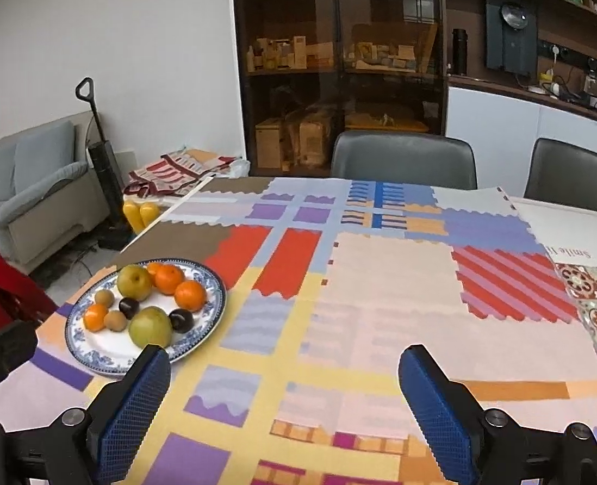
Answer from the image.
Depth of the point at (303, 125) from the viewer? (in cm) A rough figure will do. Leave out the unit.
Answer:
146
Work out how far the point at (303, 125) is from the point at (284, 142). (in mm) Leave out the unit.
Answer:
123
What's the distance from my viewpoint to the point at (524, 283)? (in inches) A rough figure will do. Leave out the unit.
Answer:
16
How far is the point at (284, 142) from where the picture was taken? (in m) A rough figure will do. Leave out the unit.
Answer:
1.51
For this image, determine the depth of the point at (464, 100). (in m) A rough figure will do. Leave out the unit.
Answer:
1.05
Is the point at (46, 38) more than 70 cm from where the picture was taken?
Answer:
Yes
